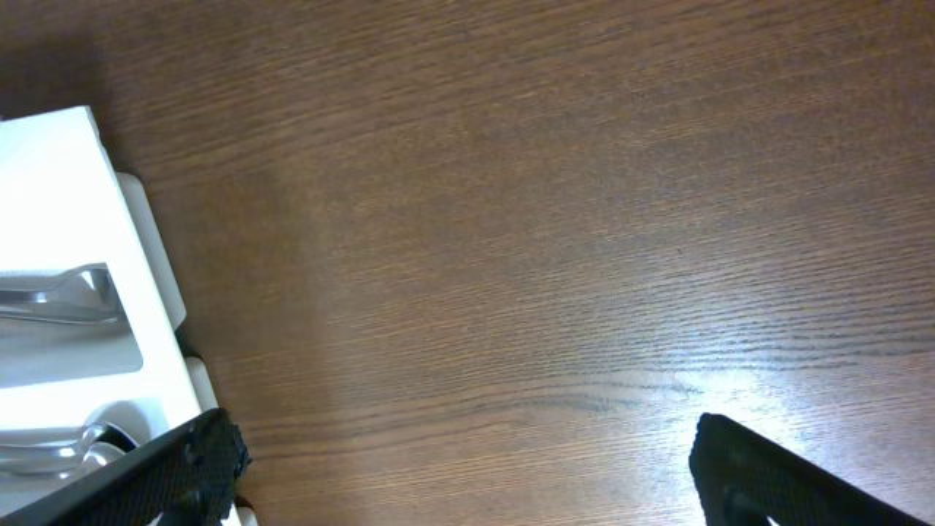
- What's the along-axis gap between the gripper tips and the utensil seen at 73,298?
Options: 5 cm | 15 cm | 9 cm
- 15 cm
- L/R offset to the utensil seen at 73,298 from the tips?
Options: 22 cm right | 22 cm left
- 22 cm left
